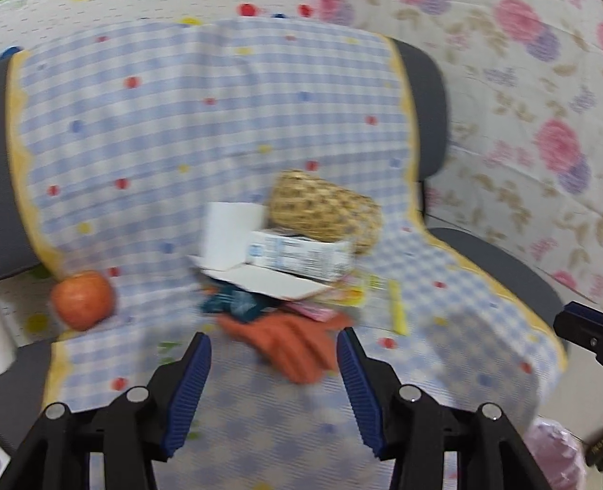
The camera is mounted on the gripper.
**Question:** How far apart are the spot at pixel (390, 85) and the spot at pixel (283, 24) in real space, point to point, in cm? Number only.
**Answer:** 19.6

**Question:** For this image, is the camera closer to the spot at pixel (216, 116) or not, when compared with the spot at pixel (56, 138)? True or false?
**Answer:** false

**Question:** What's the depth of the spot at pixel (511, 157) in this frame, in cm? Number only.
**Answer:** 48.9

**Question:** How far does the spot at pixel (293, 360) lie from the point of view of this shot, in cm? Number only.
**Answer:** 21.6

